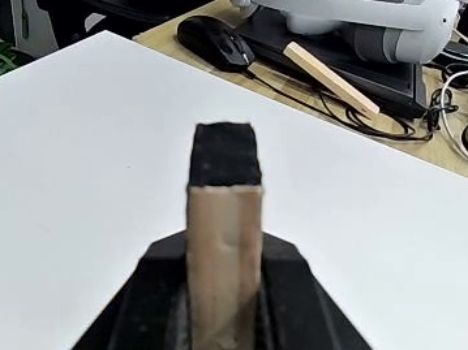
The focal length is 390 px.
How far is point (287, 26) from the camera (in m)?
0.568
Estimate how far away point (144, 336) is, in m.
0.061
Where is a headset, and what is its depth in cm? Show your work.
Location: (396, 18)
Endpoints: (234, 5), (456, 16)
Size in pixels = √((456 - 234)² + (16 - 5)²) = 222 px
True size ≈ 29.3 cm
Depth = focal length × true size / size in pixels = 390 × 29.3 / 222 = 51.5 cm
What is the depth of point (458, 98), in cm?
59.8
